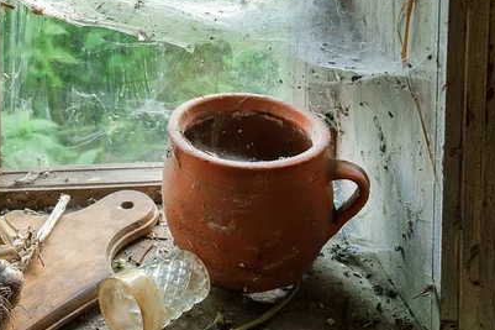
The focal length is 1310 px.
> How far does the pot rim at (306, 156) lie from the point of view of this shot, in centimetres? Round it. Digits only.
100
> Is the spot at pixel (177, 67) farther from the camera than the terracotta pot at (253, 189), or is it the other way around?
spot at pixel (177, 67)
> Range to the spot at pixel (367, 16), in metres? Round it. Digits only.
1.09
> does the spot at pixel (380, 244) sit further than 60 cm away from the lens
Yes
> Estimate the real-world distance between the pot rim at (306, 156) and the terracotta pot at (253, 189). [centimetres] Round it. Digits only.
5
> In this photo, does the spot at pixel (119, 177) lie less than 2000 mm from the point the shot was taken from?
Yes
